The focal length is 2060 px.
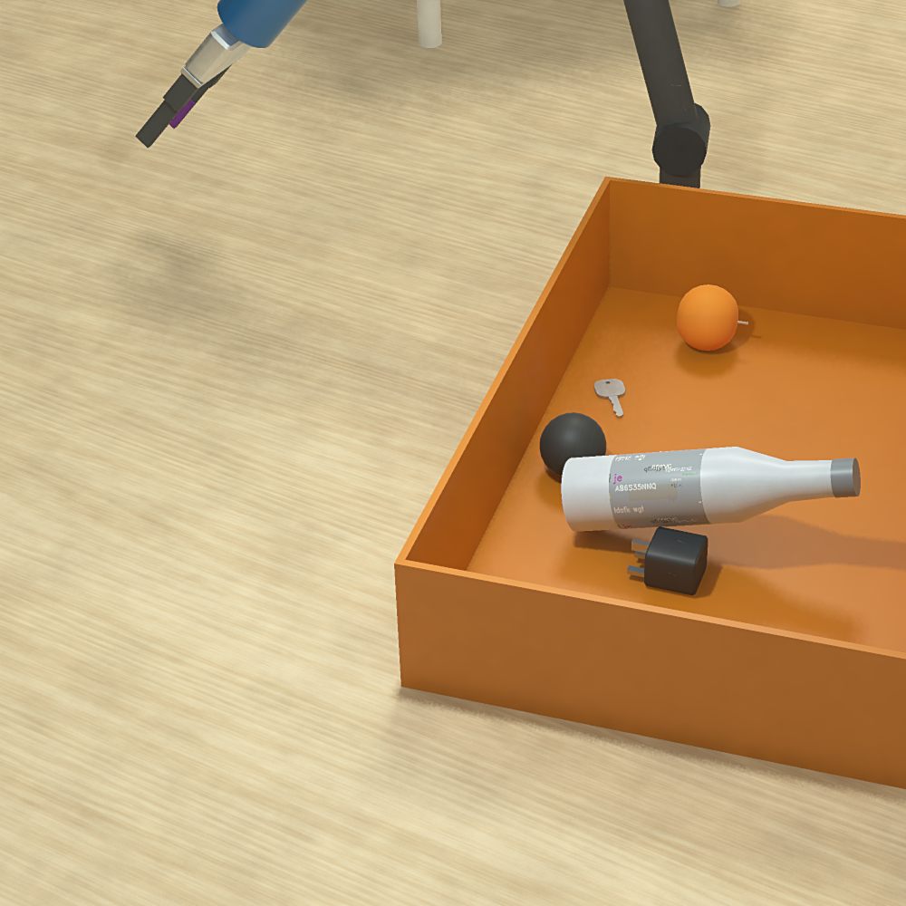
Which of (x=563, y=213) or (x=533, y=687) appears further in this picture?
(x=563, y=213)

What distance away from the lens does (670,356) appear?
6.249 ft

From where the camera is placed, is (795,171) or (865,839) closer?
(865,839)

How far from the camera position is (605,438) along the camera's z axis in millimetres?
1804

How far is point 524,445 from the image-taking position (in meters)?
1.782

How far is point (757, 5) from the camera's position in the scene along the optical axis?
2.531 meters

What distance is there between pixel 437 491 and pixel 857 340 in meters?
0.549

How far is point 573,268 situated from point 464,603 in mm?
469

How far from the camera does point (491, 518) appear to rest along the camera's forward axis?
1714mm

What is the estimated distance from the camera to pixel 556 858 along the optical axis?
141.3 cm

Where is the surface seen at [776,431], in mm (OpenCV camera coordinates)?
(283, -19, 1804)

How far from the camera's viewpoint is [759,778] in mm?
1469

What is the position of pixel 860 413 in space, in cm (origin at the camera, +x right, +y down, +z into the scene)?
(36.0, -3.5, 182.3)

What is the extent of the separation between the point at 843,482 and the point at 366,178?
0.800 m

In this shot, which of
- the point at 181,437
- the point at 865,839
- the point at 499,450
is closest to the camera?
the point at 865,839

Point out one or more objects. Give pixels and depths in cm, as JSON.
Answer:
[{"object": "bottle", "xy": [694, 486], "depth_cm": 160.9}, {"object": "key", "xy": [611, 393], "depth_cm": 185.3}]

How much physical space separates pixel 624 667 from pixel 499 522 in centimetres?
26.9

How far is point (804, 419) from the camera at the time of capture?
1819 millimetres
